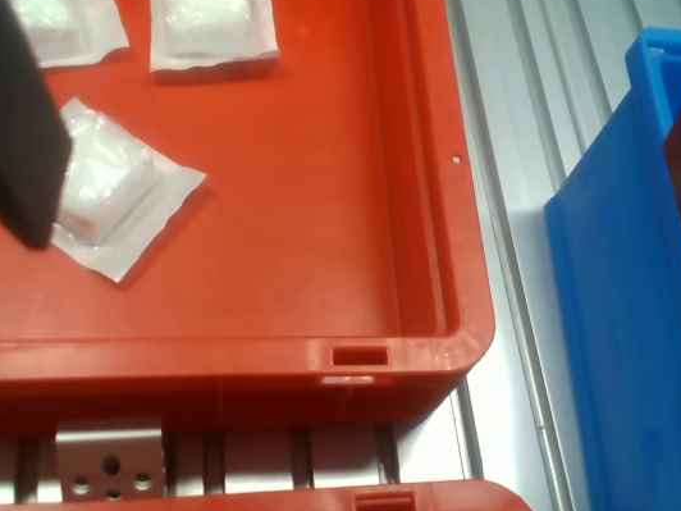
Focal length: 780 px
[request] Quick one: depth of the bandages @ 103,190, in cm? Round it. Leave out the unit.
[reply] 37
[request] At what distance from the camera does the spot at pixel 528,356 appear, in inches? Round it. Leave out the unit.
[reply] 16
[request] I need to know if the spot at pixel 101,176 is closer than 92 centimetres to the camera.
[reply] Yes
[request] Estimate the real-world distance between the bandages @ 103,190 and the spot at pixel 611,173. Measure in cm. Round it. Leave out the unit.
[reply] 24
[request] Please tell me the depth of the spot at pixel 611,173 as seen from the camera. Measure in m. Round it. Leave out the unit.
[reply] 0.37
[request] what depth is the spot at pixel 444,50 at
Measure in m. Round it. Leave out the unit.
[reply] 0.38
